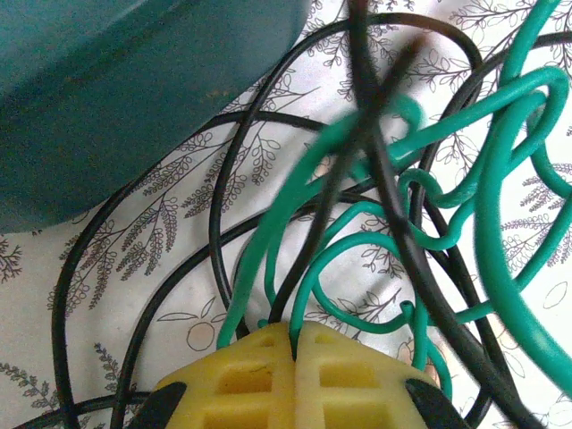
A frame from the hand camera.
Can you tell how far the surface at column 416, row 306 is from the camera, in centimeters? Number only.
9.5
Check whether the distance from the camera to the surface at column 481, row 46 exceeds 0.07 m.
yes
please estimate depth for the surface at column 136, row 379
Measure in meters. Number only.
0.099
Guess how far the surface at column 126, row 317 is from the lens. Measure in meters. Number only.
0.103
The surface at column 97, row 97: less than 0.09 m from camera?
yes
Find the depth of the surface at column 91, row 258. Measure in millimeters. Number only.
107
